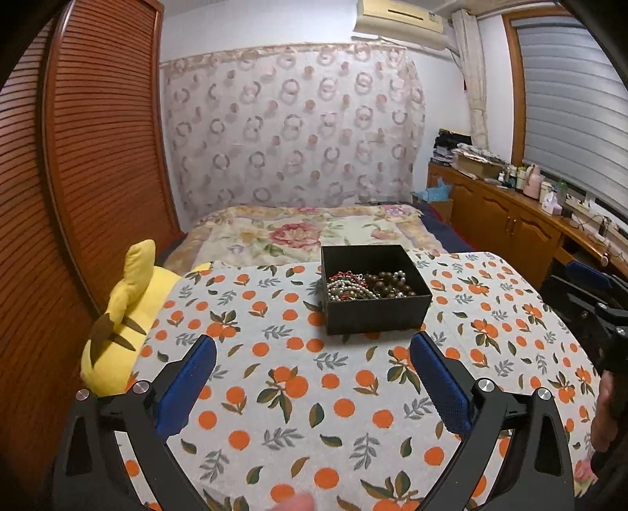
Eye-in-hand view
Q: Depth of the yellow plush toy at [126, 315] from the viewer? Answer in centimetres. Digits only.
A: 42.2
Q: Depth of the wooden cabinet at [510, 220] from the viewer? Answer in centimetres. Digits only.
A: 114.2
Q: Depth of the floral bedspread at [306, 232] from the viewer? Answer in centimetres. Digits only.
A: 120.9
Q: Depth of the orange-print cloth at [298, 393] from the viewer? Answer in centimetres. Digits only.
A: 22.4
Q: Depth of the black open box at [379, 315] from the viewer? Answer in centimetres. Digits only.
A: 27.4
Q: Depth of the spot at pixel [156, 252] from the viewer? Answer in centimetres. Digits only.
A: 96.1
